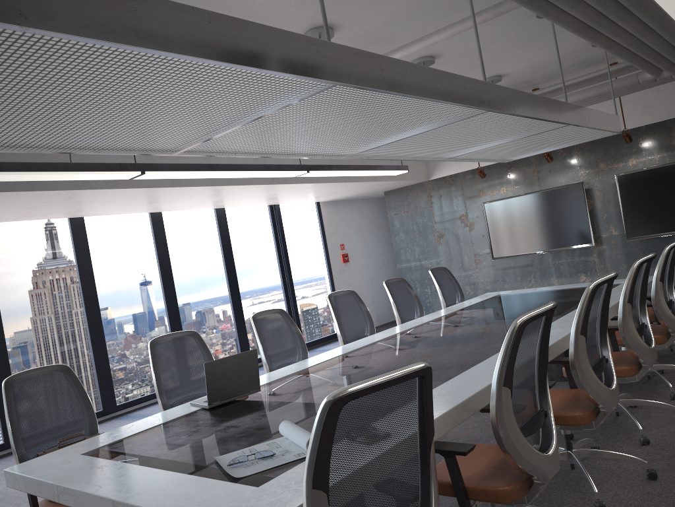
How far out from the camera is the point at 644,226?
8059 mm

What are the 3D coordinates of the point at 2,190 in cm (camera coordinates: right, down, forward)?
(-284, -53, 495)

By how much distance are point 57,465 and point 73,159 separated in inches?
135

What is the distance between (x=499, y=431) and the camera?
7.66ft

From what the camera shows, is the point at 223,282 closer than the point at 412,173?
Yes

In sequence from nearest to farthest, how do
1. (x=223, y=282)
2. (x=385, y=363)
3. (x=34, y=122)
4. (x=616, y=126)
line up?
(x=34, y=122)
(x=385, y=363)
(x=616, y=126)
(x=223, y=282)

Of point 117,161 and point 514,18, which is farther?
point 117,161

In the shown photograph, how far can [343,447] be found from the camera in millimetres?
1709

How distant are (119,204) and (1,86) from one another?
4.90 meters

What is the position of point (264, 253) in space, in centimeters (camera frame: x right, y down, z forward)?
(-121, -1, 974)

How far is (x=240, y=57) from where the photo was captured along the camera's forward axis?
225 cm

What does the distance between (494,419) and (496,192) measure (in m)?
7.62

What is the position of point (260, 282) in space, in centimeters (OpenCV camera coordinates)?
(-126, 48, 959)

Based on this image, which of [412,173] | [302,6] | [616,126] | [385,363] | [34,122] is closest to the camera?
[34,122]

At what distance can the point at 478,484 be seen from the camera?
244cm

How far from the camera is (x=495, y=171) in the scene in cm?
949

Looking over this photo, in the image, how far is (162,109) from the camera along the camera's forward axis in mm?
2694

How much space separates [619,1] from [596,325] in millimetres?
2114

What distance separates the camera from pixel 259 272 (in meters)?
9.60

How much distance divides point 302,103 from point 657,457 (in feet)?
9.54

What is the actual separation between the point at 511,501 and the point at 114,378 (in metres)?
6.27

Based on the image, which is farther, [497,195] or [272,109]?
[497,195]

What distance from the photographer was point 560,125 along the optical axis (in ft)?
17.2
